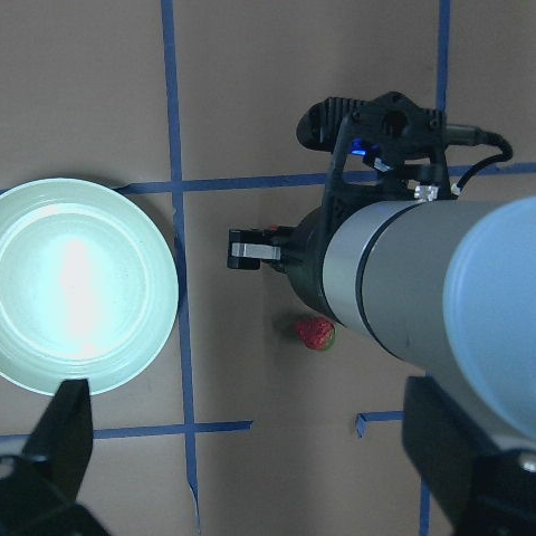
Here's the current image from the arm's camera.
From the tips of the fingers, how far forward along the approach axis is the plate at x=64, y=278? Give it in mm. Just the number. 314
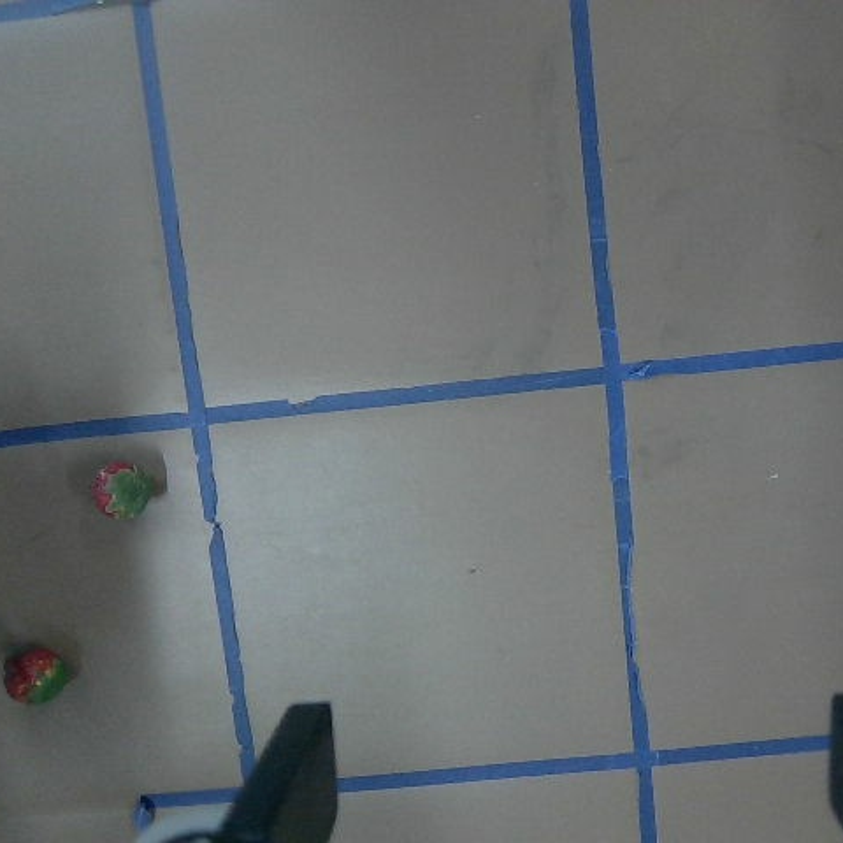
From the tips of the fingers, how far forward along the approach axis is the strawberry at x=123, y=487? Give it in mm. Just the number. 297
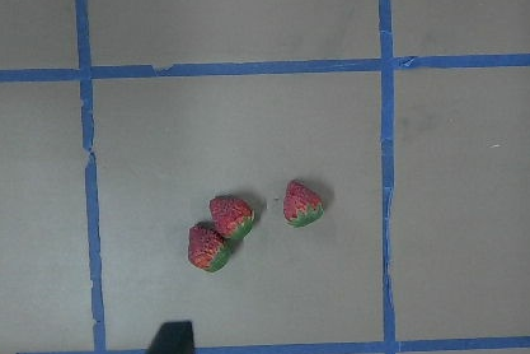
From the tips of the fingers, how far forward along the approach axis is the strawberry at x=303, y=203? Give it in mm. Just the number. 298
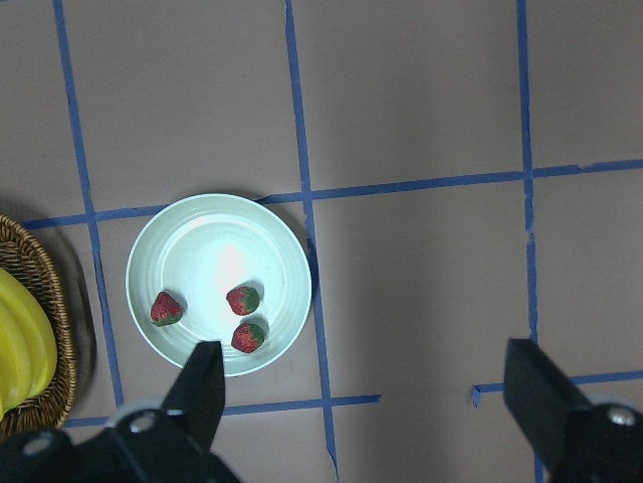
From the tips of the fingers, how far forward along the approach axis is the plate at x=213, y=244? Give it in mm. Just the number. 348
